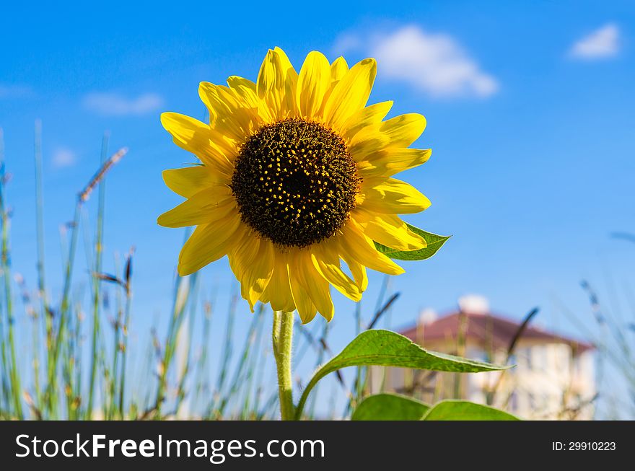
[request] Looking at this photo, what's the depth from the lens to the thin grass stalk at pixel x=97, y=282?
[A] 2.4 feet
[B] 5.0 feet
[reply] B
